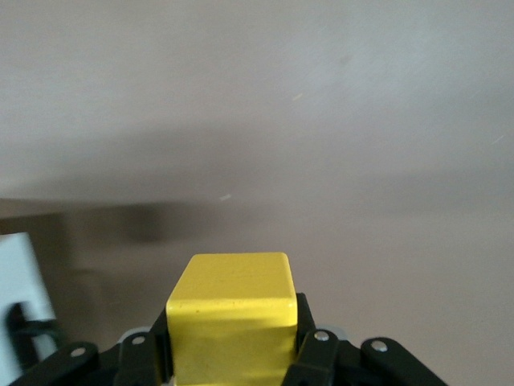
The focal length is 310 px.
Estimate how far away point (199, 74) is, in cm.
35.7
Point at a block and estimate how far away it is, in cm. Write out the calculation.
Position in the image: (233, 313)
Opposite edges: (167, 319), (296, 319)
Apparent size = 296 - 167 = 129 px
True size ≈ 5.0 cm
Depth = focal length · true size / apparent size = 310 · 5.0 / 129 = 12.0 cm
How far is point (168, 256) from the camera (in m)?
0.421
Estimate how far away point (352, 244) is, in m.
0.416
